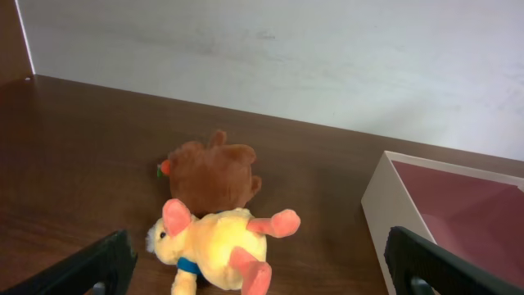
How far forward of the tool tip is the brown plush at x=209, y=172, along the tool axis? (in cm) A rough figure will do.
18cm
Which direction, left or right, aligns the end effector with the yellow plush at x=217, y=245?
Left
Could you work out how far sideways the hand has to go to line up with the brown plush at x=209, y=172? (in cm) A rough figure will do.
6cm left
